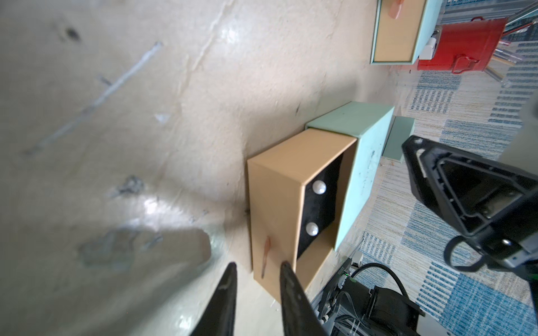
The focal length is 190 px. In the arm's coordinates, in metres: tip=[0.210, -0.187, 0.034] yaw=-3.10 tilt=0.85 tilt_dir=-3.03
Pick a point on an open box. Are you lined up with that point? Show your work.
Open box: pixel (276, 189)
Spot straight below the gripper: (237, 249)
Error right in the picture ≈ 0.007 m
Error up in the picture ≈ 0.043 m
Picture right, in the arm's axes = (cos(yaw), sin(yaw)) = (cos(-3.10), sin(-3.10)) = (-0.999, -0.042)
Picture up, in the arm's axes = (-sin(yaw), cos(yaw)) = (0.042, -0.999)
Move = error right × picture right + error up × picture up = 0.007 × (-0.999, -0.042) + 0.043 × (0.042, -0.999) = (-0.005, -0.043) m
Goal = tip + move = (0.210, -0.187) + (-0.005, -0.043) = (0.205, -0.230) m
Distance to move = √((-0.005)² + (-0.043)²) = 0.043 m
Lined up (within 0.02 m)? 0.043 ≥ 0.02, so no
